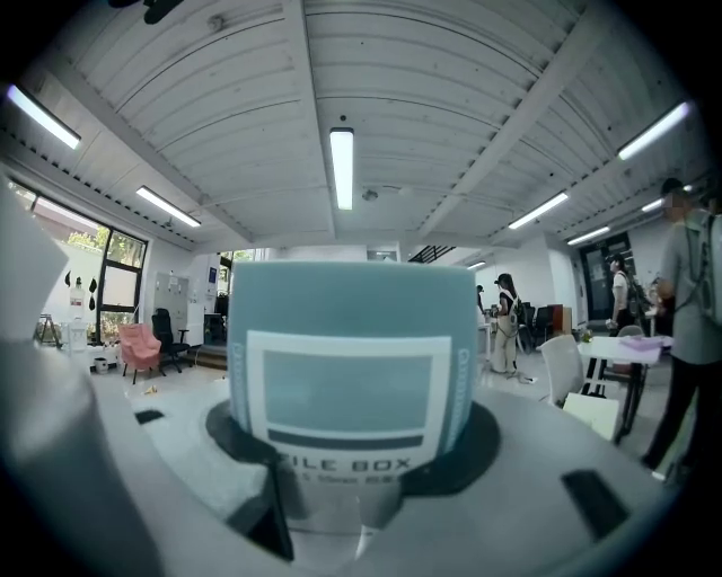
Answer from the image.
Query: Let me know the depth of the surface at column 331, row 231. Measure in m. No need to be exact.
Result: 3.2
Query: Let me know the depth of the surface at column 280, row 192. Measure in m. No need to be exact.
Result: 2.2
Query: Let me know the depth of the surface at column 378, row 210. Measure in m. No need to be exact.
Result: 2.8
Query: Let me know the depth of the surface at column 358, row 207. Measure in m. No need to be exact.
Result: 2.7
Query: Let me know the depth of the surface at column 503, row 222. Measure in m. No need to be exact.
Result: 2.8
